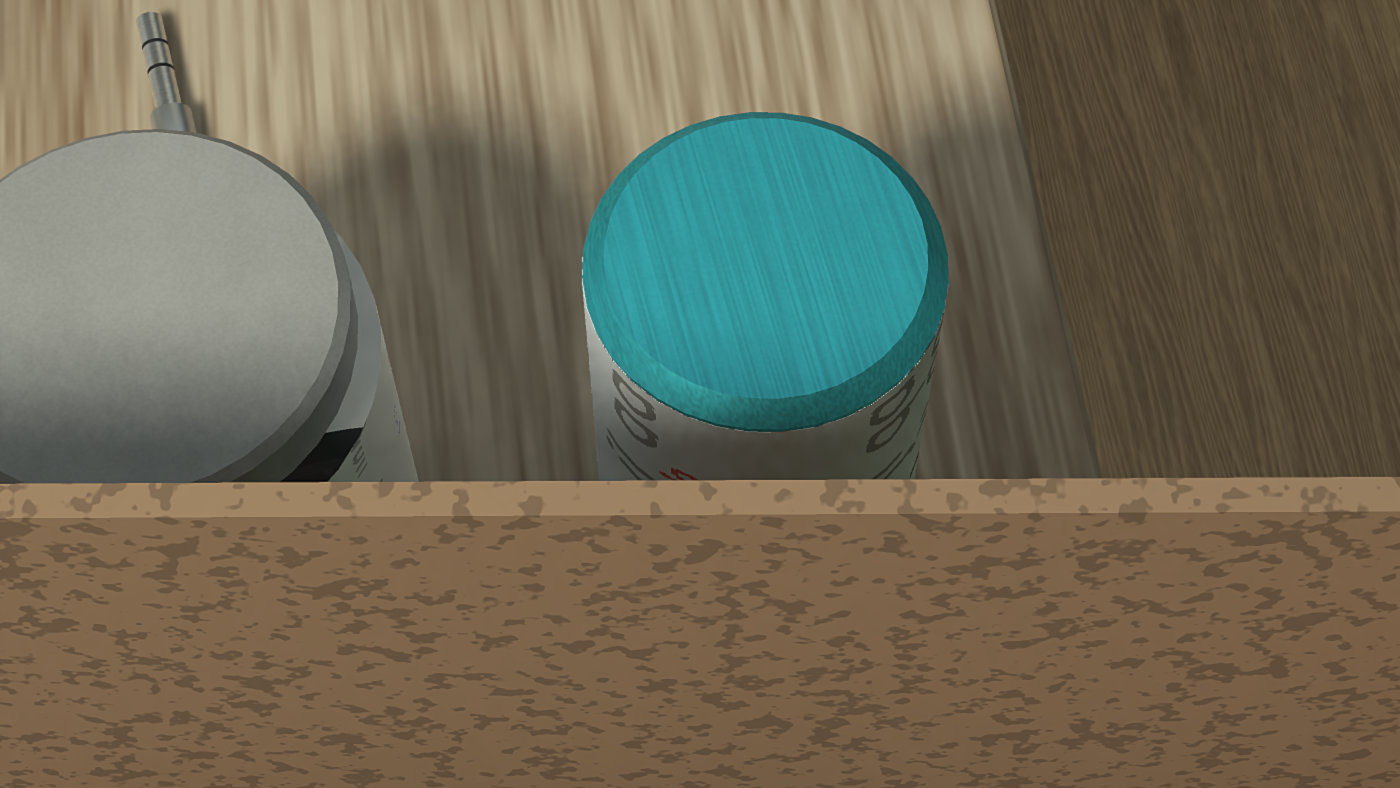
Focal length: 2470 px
1. Measured from the camera, is the can at pixel x=762, y=306 farther than the spot at x=151, y=541?
Yes
2. How much extra depth does the spot at x=696, y=325 have over the spot at x=917, y=565? Measure in meters.
The front-to-back separation from the spot at x=917, y=565 back to the spot at x=696, y=325 is 0.109 m.
3. Given the spot at x=308, y=390 and the spot at x=432, y=534, return the one farther from the camera.
From the camera's viewpoint, the farther of the spot at x=308, y=390 and the spot at x=432, y=534 is the spot at x=308, y=390.
